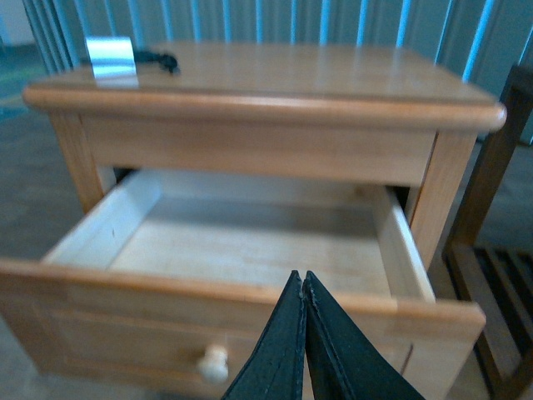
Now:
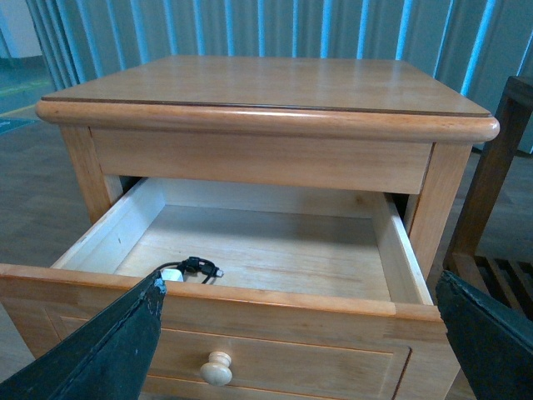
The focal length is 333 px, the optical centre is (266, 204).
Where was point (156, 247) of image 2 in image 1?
[151, 239]
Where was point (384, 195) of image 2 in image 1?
[385, 187]
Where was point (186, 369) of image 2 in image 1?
[182, 365]
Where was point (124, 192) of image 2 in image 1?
[118, 182]
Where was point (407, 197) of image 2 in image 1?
[408, 188]
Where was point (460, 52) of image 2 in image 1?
[461, 40]
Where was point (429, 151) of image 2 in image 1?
[432, 141]
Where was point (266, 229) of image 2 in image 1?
[264, 221]
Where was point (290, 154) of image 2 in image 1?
[288, 144]
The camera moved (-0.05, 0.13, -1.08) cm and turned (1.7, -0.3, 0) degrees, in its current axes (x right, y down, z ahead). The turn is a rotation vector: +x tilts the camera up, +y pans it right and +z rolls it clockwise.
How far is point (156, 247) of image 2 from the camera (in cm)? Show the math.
In image 1: (151, 239)
Lens distortion: small
Corrected for the turn = (151, 239) rotated by (-1.7, 0.3, 0) degrees = (153, 249)
Shift in x = 153 − 156 = -3 px, too small to triangulate
Estimated depth ≈ 44.8 cm
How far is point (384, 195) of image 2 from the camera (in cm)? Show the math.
In image 1: (385, 187)
Lens distortion: small
Corrected for the turn = (385, 187) rotated by (-1.7, 0.3, 0) degrees = (387, 197)
Shift in x = 387 − 384 = 3 px, too small to triangulate
Estimated depth ≈ 43.6 cm
